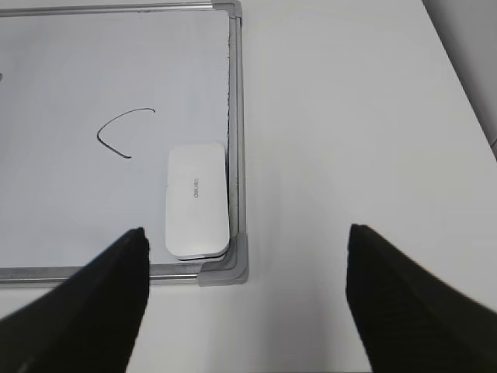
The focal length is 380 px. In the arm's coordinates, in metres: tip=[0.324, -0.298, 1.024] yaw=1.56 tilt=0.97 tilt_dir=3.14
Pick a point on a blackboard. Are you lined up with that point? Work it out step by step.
Blackboard: at (237, 117)
Where the gripper would land if lowered straight down: (242, 344)
Error right in the image ≈ -0.006 m
Error up in the image ≈ 0.248 m
Image right, in the arm's axes = (cos(yaw), sin(yaw)) = (cos(1.56), sin(1.56)) = (0.011, 1.000)
Image up, in the arm's axes = (-sin(yaw), cos(yaw)) = (-1.000, 0.011)
Move = error right × image right + error up × image up = -0.006 × (0.011, 1.000) + 0.248 × (-1.000, 0.011) = (-0.248, -0.003) m
New position = tip + move = (0.324, -0.298) + (-0.248, -0.003) = (0.076, -0.301) m
Distance to move = √((-0.248)² + (-0.003)²) = 0.248 m
Lined up (within 0.02 m)? 0.248 ≥ 0.02, so no
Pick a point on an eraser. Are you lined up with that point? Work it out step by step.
Eraser: at (197, 200)
Where the gripper would land if lowered straight down: (242, 344)
Error right in the image ≈ -0.044 m
Error up in the image ≈ 0.133 m
Image right, in the arm's axes = (cos(yaw), sin(yaw)) = (cos(1.56), sin(1.56)) = (0.011, 1.000)
Image up, in the arm's axes = (-sin(yaw), cos(yaw)) = (-1.000, 0.011)
Move = error right × image right + error up × image up = -0.044 × (0.011, 1.000) + 0.133 × (-1.000, 0.011) = (-0.133, -0.043) m
New position = tip + move = (0.324, -0.298) + (-0.133, -0.043) = (0.191, -0.341) m
Distance to move = √((-0.133)² + (-0.043)²) = 0.140 m
Lined up (within 0.02 m)? 0.140 ≥ 0.02, so no
